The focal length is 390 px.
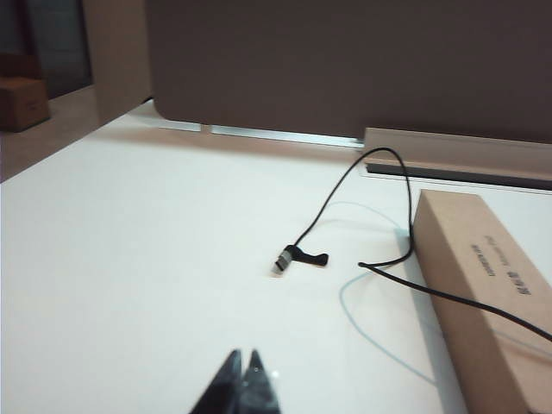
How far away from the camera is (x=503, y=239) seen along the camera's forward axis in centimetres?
36.4

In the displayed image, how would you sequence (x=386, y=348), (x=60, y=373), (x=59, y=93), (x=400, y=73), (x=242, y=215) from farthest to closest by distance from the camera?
(x=59, y=93) → (x=400, y=73) → (x=242, y=215) → (x=386, y=348) → (x=60, y=373)

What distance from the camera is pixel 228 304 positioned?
1.165 feet

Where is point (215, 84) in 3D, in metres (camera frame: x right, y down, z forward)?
(-0.133, -0.241, 0.762)

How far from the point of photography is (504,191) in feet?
2.15

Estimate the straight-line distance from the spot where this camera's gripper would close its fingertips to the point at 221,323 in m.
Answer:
0.25

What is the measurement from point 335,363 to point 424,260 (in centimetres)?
17.1

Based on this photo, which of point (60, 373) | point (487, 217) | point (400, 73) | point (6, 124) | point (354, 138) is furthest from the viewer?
point (6, 124)

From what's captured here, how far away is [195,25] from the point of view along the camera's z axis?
0.71 m

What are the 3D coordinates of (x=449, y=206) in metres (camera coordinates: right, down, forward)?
(0.178, -0.002, 0.420)

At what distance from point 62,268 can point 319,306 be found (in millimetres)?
252

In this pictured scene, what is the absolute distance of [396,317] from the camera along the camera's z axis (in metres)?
0.35

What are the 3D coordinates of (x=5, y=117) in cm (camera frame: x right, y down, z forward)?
(-195.6, -63.6, 276.2)

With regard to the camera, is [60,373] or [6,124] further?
[6,124]

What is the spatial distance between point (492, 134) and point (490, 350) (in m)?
0.62

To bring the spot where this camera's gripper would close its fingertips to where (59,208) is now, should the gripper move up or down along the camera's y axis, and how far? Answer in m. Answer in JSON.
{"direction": "up", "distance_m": 0.038}

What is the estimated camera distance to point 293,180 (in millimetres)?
626

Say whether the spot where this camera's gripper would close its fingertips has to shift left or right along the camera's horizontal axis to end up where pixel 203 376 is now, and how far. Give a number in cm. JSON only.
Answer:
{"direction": "left", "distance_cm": 4.8}

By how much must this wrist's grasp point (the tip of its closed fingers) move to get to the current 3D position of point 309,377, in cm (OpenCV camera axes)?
(2.8, 8.7, 19.6)

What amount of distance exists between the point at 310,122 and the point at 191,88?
24.2cm

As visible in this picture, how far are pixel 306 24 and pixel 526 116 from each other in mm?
442

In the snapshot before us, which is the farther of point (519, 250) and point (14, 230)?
point (14, 230)

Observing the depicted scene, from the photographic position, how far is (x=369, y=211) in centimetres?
54.5

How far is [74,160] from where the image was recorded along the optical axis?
63.0cm

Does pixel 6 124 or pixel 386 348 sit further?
pixel 6 124

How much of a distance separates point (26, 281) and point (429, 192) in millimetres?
425

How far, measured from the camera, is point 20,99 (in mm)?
2774
